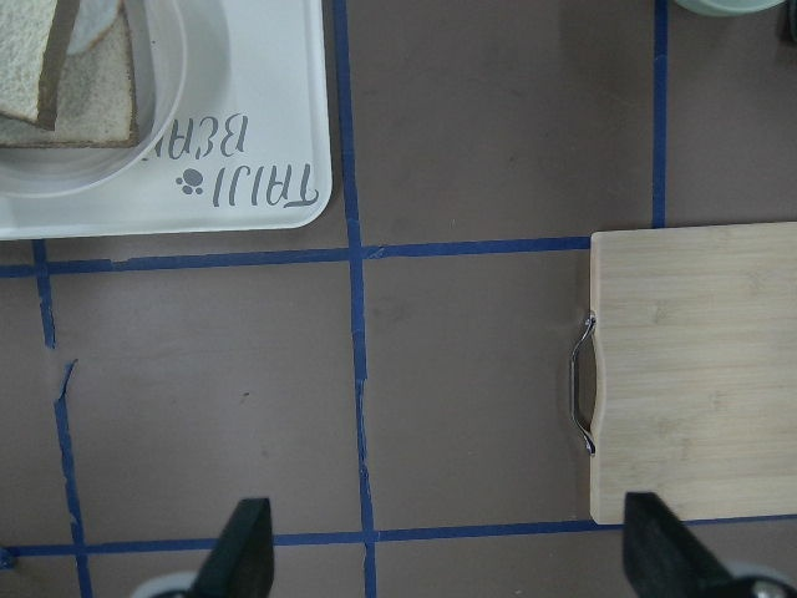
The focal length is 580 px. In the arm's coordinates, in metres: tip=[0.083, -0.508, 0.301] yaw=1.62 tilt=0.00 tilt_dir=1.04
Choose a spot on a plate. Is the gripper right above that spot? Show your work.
Plate: at (31, 173)
Where the gripper would land: (416, 335)
Offset right in the image ~ -0.292 m
Offset up in the image ~ 0.133 m
Image right, in the arm's axes = (cos(yaw), sin(yaw)) = (cos(1.62), sin(1.62)) = (-0.049, 0.999)
Image up, in the arm's axes = (-sin(yaw), cos(yaw)) = (-0.999, -0.049)
Move = offset right * image right + offset up * image up = -0.292 * (-0.049, 0.999) + 0.133 * (-0.999, -0.049) = (-0.119, -0.298) m
New position = tip + move = (0.083, -0.508) + (-0.119, -0.298) = (-0.036, -0.806) m
Distance to move = sqrt((-0.119)**2 + (-0.298)**2) = 0.321 m
Lined up (within 0.02 m)? 0.321 >= 0.02, so no
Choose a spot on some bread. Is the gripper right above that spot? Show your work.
Bread: at (34, 25)
Where the gripper would land: (416, 335)
Offset right in the image ~ -0.246 m
Offset up in the image ~ 0.219 m
Image right, in the arm's axes = (cos(yaw), sin(yaw)) = (cos(1.62), sin(1.62)) = (-0.049, 0.999)
Image up, in the arm's axes = (-sin(yaw), cos(yaw)) = (-0.999, -0.049)
Move = offset right * image right + offset up * image up = -0.246 * (-0.049, 0.999) + 0.219 * (-0.999, -0.049) = (-0.207, -0.256) m
New position = tip + move = (0.083, -0.508) + (-0.207, -0.256) = (-0.124, -0.764) m
Distance to move = sqrt((-0.207)**2 + (-0.256)**2) = 0.329 m
Lined up (within 0.02 m)? 0.329 >= 0.02, so no
